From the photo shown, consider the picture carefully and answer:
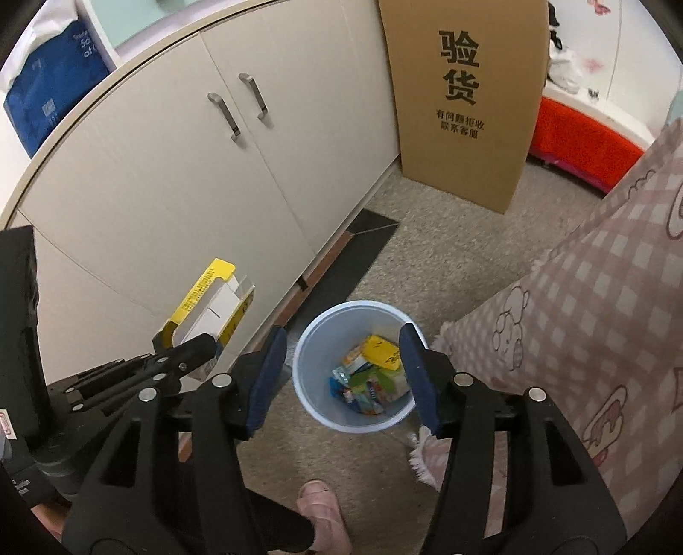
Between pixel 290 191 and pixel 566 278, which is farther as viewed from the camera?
pixel 290 191

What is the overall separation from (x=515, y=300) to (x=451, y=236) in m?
0.66

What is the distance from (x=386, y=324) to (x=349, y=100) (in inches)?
22.14

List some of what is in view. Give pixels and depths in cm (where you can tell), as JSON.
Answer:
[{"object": "bin", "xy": [314, 410], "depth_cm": 40.2}, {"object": "box", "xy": [209, 314], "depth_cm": 17.3}, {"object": "pink checked blanket", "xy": [598, 308]}]

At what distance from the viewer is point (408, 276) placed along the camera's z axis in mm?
785

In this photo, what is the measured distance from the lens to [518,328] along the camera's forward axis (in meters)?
0.19

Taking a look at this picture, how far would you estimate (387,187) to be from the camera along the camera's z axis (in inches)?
38.72

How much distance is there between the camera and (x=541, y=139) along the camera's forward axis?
0.76 meters

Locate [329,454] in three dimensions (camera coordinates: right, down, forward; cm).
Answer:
(-3.5, 50.9, 56.5)

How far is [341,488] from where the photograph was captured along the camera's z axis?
50.5 cm

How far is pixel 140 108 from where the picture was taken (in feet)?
0.80

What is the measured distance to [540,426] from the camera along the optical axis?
4.7 cm

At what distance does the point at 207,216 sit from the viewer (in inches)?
17.28

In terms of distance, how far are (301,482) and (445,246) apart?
32.99 inches

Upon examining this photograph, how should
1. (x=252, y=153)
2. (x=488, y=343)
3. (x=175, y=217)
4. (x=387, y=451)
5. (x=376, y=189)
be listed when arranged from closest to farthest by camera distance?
(x=488, y=343)
(x=175, y=217)
(x=252, y=153)
(x=387, y=451)
(x=376, y=189)

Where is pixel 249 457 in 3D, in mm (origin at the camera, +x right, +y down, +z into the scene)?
(-278, 580, 588)

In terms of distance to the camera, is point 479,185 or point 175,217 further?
point 479,185

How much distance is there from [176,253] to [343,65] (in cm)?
56.7
